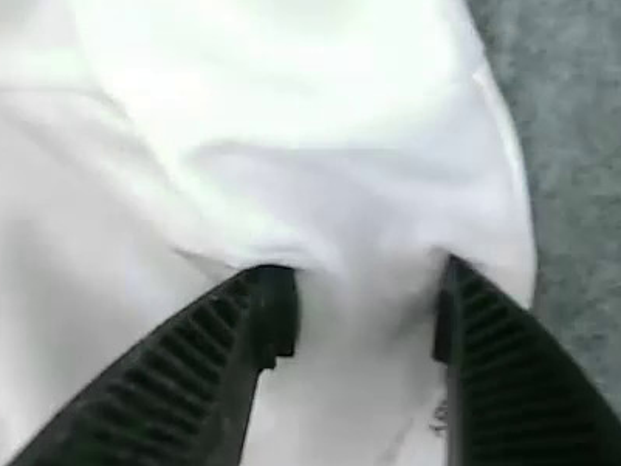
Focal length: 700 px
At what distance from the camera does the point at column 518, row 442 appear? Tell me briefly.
Depth: 8.8 cm.
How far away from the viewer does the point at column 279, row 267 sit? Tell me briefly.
13.2 cm or so.
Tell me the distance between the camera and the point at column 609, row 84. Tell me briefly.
It's roughly 11.3 cm from the lens.
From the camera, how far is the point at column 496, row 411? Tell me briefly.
About 9.3 cm from the camera.
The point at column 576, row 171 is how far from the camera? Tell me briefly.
Estimated at 11.9 cm.
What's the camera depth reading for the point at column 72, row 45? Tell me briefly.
Looks like 12.6 cm.
